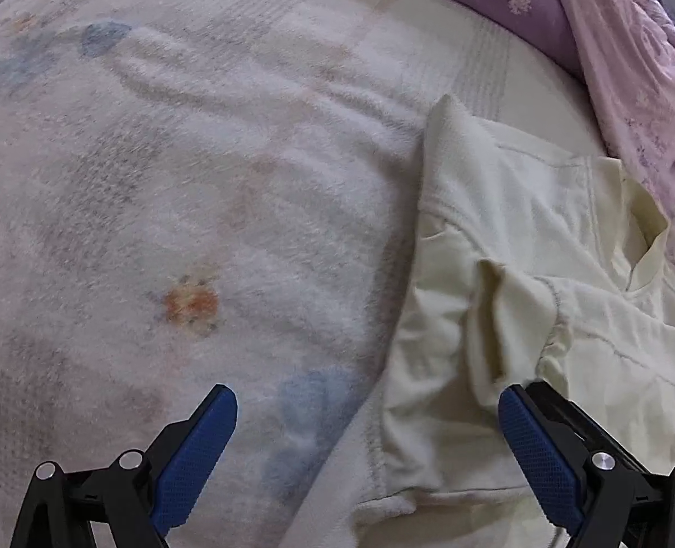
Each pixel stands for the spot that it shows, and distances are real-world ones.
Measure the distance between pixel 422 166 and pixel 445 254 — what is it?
0.074m

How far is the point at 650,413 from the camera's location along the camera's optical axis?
237 mm

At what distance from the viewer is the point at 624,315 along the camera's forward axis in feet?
0.807

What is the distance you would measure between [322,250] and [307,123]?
0.093m

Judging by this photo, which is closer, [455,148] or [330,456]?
[330,456]

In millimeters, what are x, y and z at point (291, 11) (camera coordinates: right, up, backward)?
(-49, 245, -249)

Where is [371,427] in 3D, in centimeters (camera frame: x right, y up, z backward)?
(1.8, -8.5, -17.7)

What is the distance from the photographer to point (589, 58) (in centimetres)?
29.1

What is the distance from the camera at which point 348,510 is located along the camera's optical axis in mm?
159

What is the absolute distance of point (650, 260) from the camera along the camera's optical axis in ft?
0.954

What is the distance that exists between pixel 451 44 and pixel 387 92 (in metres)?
0.129

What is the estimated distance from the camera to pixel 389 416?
0.178 m

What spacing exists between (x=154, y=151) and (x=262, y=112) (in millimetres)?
79

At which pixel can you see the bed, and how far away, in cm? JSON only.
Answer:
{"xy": [145, 186], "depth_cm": 18.9}

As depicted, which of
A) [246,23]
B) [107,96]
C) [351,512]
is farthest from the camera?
[246,23]

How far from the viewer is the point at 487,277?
0.662ft

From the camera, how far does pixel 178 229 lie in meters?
0.189

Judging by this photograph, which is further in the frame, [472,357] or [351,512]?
[472,357]
